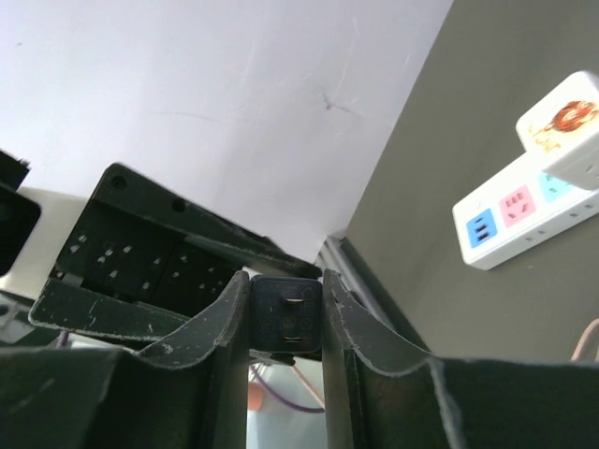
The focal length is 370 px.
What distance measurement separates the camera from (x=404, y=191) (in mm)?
588

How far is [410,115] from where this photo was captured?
25.34 inches

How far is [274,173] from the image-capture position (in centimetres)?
75.6

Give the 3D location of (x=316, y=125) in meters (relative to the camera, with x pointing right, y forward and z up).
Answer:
(0.035, 0.731, 0.203)

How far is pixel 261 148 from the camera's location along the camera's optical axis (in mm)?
732

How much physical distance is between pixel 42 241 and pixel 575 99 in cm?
34.0

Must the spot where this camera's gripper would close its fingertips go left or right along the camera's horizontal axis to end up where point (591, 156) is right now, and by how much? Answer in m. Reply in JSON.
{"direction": "right", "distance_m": 0.202}

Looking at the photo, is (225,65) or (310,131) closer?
(225,65)

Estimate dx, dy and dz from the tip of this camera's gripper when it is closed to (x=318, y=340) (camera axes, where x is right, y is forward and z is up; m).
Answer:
(0.010, -0.025, -0.018)

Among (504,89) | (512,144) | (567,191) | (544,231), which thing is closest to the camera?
(567,191)

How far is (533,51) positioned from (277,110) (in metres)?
0.43

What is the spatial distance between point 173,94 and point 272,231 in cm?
33.6

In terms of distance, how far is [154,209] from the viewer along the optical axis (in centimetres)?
18.7

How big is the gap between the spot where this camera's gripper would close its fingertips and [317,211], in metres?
0.66

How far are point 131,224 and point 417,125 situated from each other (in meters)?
0.53

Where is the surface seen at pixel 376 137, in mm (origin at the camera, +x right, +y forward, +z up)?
(160, 759, 186)

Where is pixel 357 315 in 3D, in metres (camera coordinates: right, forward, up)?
(0.015, 0.097, -0.023)

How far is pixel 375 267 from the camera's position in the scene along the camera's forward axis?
60.3cm

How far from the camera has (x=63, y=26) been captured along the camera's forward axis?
1.978 feet

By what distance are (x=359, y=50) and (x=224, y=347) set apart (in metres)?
0.72

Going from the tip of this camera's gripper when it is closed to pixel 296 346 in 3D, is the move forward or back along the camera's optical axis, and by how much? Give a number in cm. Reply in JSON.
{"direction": "back", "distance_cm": 2.7}

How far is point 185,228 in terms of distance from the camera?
184mm

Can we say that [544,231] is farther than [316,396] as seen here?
No

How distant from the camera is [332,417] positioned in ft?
0.31

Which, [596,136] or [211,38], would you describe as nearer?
[596,136]

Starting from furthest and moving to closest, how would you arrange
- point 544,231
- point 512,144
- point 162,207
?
point 512,144, point 544,231, point 162,207

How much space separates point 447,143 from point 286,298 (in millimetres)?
470
